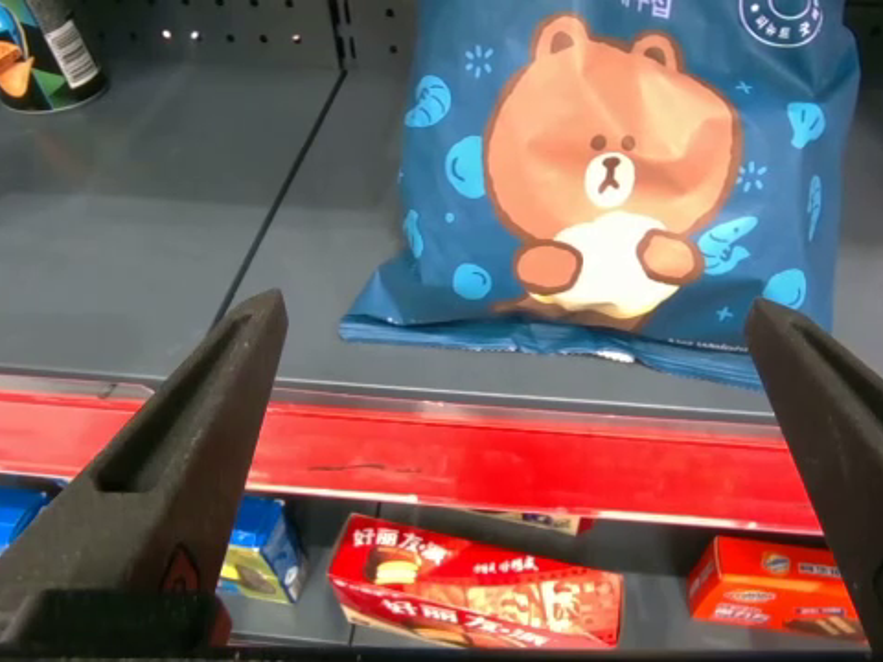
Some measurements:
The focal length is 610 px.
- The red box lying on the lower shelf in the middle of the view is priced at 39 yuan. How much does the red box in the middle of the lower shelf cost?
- 39 yuan
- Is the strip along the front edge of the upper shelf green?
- No, it's red.
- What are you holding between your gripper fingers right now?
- Nothing
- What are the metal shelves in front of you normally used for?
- Displaying and storing products
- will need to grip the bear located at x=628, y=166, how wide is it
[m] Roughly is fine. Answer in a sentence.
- My estimate is 0.07 metres.
